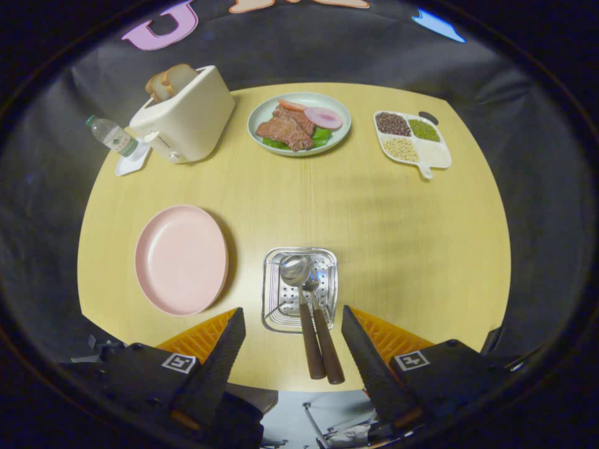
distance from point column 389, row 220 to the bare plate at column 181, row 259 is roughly 14.4 in
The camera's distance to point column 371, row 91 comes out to 15.9 in.
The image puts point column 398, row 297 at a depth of 10.8 in.
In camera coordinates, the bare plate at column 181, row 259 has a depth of 12.5 in.
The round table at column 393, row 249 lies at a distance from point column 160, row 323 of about 18.1 in.
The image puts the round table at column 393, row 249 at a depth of 11.7 in.
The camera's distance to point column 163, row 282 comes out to 12.0 in.
